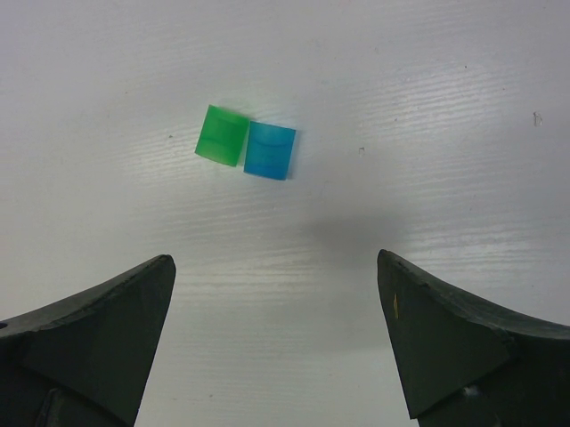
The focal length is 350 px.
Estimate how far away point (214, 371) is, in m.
0.248
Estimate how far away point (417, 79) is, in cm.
19.2
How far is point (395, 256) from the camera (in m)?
0.134
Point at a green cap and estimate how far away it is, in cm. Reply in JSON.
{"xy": [224, 129], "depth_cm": 20.6}
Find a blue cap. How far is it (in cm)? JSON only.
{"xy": [270, 142], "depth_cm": 20.2}
